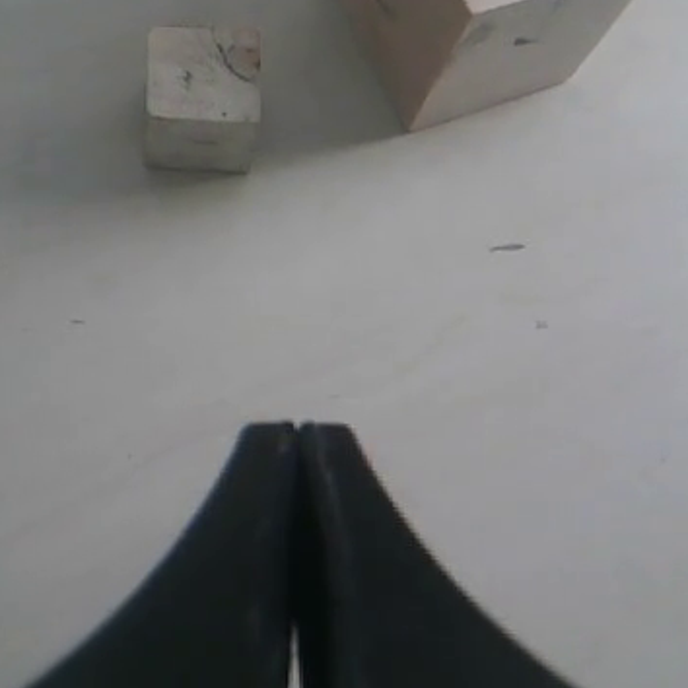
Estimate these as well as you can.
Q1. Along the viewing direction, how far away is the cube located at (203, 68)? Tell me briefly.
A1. The distance between the lens and the cube located at (203, 68) is 13.3in.

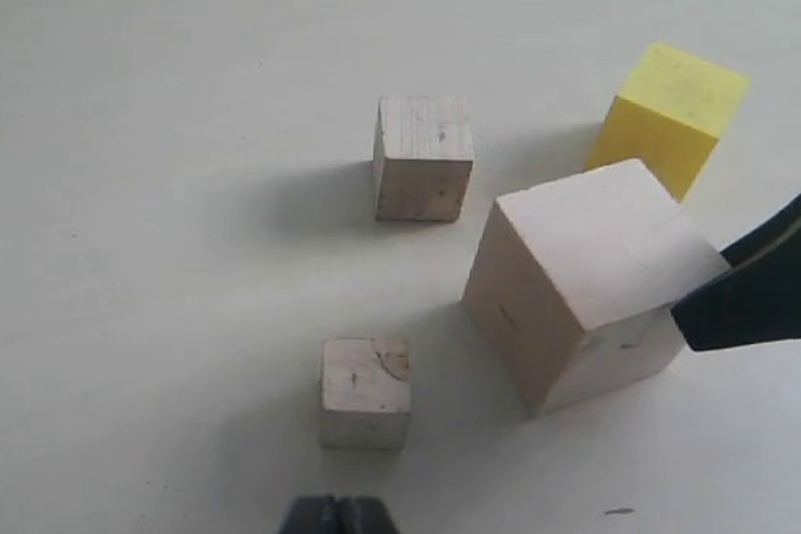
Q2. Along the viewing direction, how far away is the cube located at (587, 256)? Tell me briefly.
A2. The distance between the lens and the cube located at (587, 256) is 13.7in.

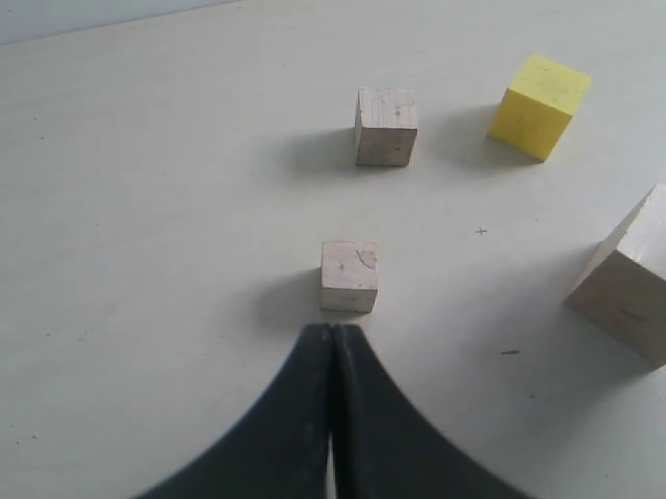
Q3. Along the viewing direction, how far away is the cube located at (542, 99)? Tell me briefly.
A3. The distance between the lens and the cube located at (542, 99) is 17.5in.

